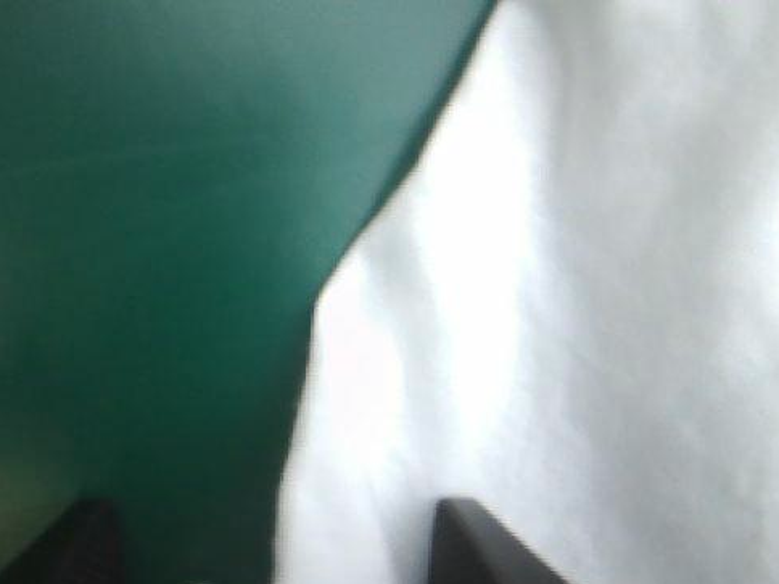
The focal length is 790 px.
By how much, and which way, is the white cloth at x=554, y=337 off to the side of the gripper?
4.0 cm to the right, more or less.
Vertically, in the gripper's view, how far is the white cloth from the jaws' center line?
Estimate: 3.1 cm up.
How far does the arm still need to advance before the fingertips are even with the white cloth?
About 1.1 cm along the axis.
